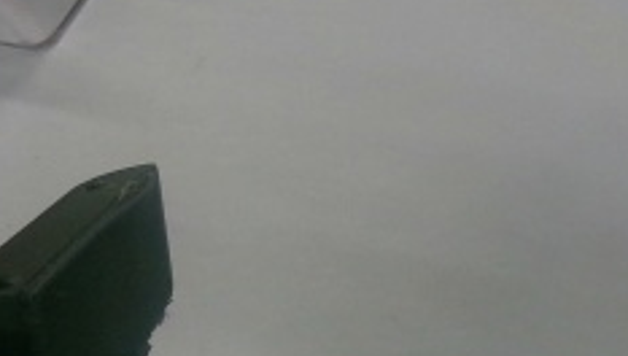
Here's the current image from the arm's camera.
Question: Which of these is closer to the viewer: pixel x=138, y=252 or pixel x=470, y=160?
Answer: Pixel x=138, y=252

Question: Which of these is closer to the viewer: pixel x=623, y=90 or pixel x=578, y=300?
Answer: Pixel x=578, y=300

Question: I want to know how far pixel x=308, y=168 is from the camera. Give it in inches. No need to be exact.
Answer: 7 in

